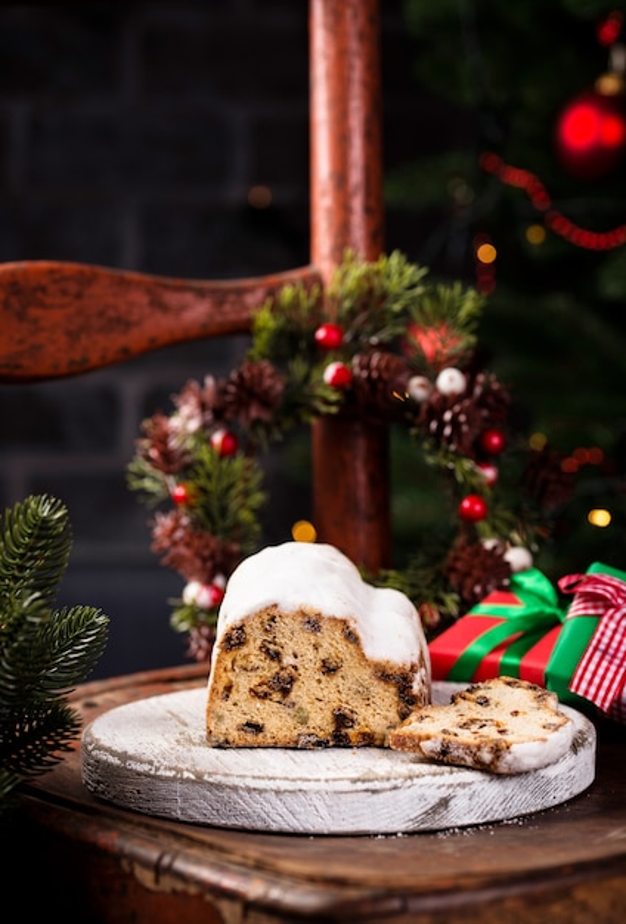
The physical width of the stollen cake at (313, 654) comes out to 10.2 cm.
Edge to edge, the christmas wreath at (366, 377) spans 23.9 cm.
The real-world length of the white wooden serving board at (304, 781) comes to approximately 23.8 cm.
